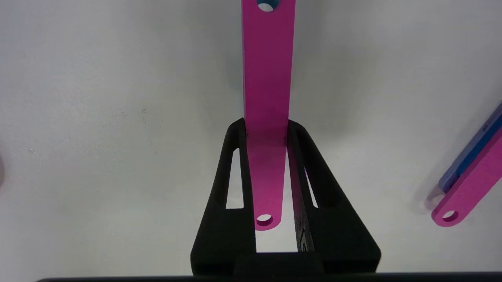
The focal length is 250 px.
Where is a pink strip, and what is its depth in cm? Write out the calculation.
Position in the image: (266, 78)
Edge pixels: (244, 115), (288, 115)
Apparent size = 288 - 244 = 44 px
Physical size ≈ 1.9 cm
Depth = focal length * physical size / apparent size = 250 * 1.9 / 44 = 10.8 cm
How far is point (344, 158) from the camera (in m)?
0.15
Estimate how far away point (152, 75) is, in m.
0.13
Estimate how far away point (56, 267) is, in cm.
19.2
